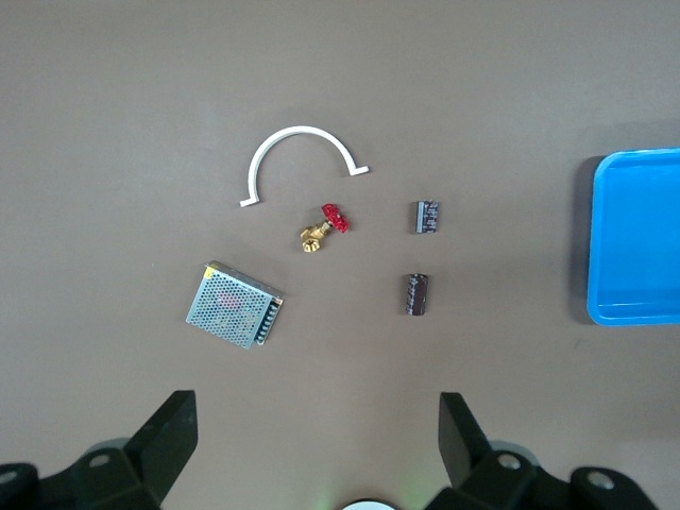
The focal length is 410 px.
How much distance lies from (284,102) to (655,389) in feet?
2.50

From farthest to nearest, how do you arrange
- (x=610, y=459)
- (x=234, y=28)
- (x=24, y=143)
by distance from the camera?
(x=610, y=459) > (x=24, y=143) > (x=234, y=28)

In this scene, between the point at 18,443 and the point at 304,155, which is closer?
the point at 304,155

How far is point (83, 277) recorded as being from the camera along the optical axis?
675 mm

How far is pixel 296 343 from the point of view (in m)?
0.69

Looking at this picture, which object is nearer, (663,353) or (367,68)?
(367,68)

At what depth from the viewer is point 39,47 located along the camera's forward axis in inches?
24.01

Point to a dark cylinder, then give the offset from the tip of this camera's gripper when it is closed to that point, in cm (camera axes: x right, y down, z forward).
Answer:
(417, 294), offset (12.4, -0.8, 47.1)

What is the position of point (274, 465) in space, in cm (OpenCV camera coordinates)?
(-12.3, 36.9, 73.1)

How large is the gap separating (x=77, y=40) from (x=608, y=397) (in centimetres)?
101.4

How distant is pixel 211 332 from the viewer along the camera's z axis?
0.66 m

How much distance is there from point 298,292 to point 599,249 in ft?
1.53

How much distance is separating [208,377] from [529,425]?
1.825 ft

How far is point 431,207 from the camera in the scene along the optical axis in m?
0.61

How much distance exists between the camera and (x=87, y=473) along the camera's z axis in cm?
10.0

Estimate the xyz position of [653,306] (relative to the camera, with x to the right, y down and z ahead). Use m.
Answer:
(0.493, 0.075, 0.648)

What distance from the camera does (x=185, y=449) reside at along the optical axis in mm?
143

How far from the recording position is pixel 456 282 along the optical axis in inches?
25.95
